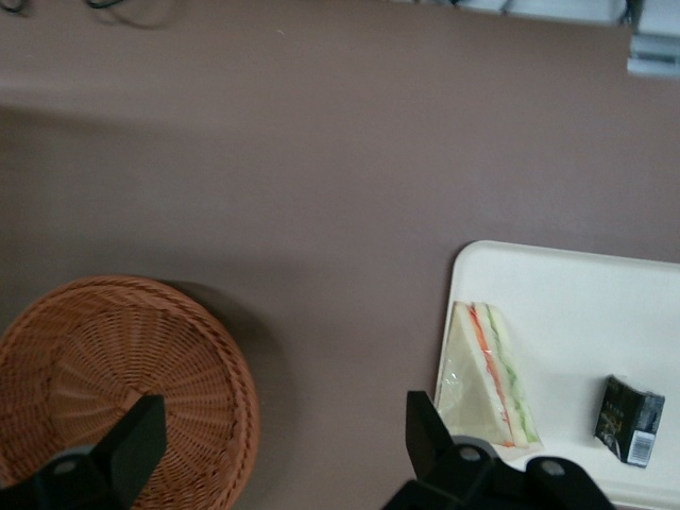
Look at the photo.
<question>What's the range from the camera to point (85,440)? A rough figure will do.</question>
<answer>19 inches.</answer>
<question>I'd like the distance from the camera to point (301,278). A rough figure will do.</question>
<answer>18 inches.</answer>
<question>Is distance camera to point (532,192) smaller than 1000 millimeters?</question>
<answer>Yes.</answer>
